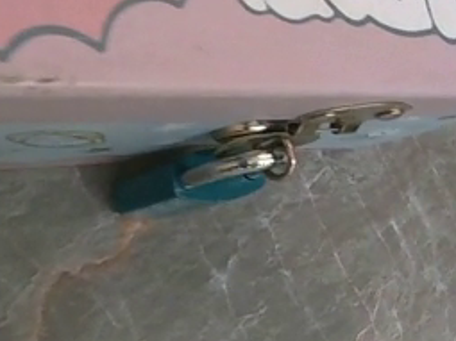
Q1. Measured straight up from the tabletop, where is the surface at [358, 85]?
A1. 7.5 cm

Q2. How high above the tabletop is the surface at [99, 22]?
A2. 7.5 cm

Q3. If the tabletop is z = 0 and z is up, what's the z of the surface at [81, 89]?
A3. 7.4 cm

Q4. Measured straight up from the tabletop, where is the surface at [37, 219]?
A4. 0.0 cm

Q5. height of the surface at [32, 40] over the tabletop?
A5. 7.5 cm

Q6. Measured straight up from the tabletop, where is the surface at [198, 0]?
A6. 7.5 cm

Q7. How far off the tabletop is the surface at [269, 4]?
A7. 7.5 cm

